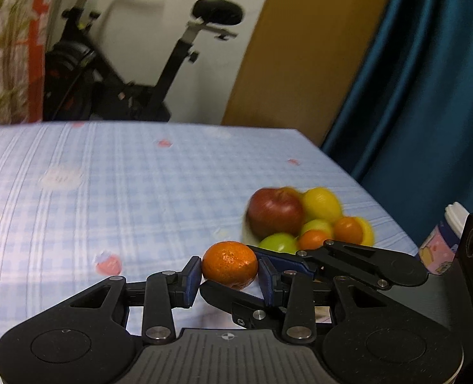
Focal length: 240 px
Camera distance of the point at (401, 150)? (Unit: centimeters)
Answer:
48.4
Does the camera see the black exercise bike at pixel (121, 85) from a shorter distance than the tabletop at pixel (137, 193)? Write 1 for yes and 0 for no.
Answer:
0
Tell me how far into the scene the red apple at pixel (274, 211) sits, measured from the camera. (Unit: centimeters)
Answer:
24.8
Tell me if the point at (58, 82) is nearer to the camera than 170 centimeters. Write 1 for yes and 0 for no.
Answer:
1
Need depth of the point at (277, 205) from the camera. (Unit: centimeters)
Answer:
24.9
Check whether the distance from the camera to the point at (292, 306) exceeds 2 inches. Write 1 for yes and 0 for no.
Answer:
1
